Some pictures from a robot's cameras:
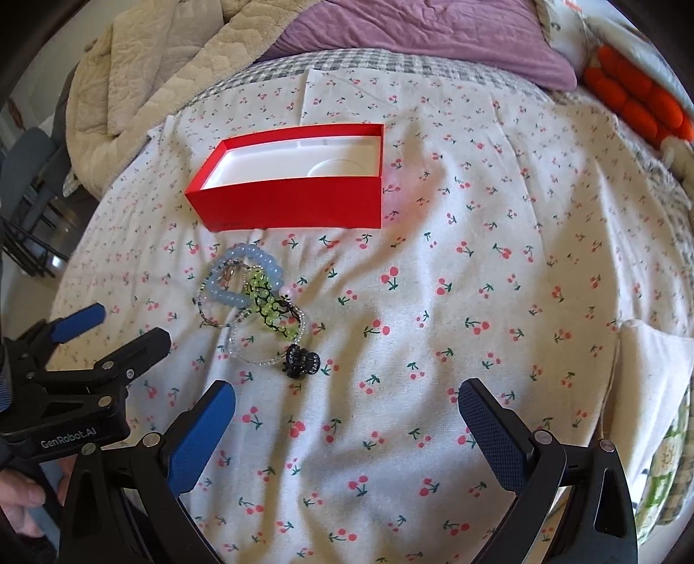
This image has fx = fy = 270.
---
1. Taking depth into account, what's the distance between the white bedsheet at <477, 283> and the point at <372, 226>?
About 10.0 cm, straight-line.
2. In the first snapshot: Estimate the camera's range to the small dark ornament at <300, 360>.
Somewhere near 17.8 cm.
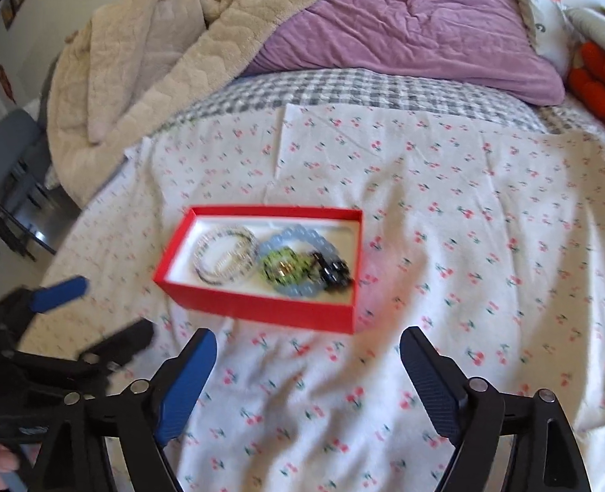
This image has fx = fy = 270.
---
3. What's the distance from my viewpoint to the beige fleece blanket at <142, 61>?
About 53.3 cm from the camera.
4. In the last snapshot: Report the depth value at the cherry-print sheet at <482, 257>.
The camera is 22.2 cm from the cherry-print sheet at <482, 257>.
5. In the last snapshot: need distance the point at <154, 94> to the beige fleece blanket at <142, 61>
roughly 18.9 cm
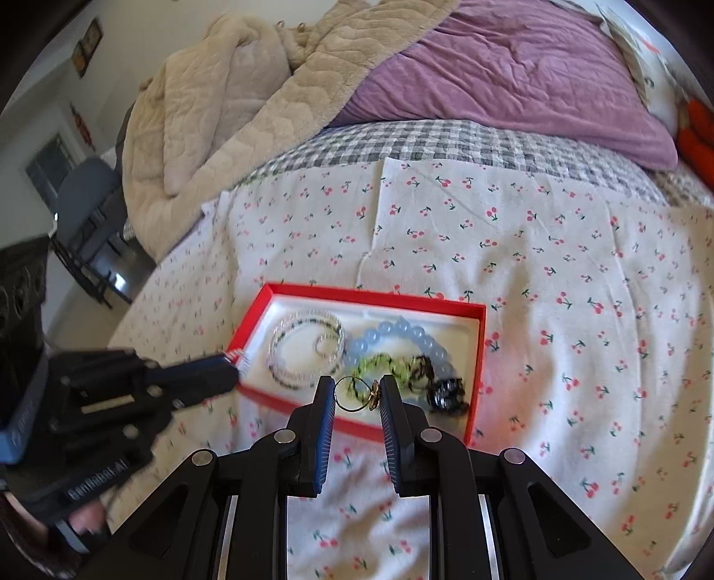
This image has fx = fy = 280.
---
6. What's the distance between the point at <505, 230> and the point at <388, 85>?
40.0 cm
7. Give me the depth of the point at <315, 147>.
Estimated at 41.8 cm.
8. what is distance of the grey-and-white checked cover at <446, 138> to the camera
Estimated at 33.0 cm.
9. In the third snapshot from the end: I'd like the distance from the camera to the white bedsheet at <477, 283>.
19.5 cm.
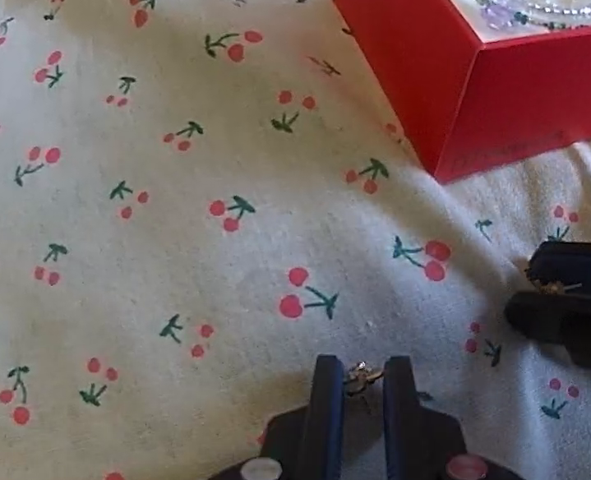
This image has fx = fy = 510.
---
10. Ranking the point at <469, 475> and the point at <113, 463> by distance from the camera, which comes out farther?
I think the point at <113, 463>.
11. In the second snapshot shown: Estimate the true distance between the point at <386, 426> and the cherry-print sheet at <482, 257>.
My estimate is 18.1 cm.
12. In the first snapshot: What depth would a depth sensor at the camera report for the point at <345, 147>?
Close to 22.5 cm.
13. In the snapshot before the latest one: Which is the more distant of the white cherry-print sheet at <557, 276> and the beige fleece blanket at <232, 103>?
The beige fleece blanket is farther.
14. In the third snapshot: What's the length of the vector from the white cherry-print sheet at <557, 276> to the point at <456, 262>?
9.9 cm
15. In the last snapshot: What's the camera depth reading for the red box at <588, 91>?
Its depth is about 12.2 cm.
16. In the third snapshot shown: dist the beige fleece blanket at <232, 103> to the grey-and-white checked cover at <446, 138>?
My estimate is 60.0 cm.
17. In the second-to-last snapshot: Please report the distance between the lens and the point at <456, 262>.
Close to 24.4 cm.
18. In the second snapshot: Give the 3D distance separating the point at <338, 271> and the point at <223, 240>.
12.0 cm or so.
